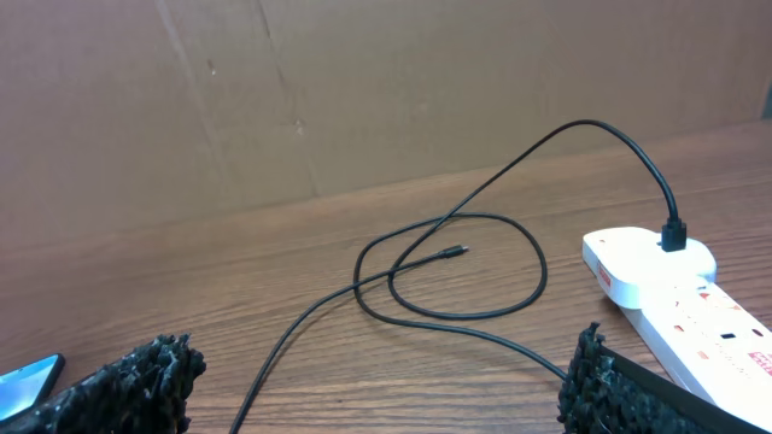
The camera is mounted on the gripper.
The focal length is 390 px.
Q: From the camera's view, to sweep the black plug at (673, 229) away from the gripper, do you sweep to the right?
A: Yes
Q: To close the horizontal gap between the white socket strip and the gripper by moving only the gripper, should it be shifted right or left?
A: Right
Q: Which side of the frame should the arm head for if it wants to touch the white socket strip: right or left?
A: Right
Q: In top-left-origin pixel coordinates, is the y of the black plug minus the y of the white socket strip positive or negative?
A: Negative
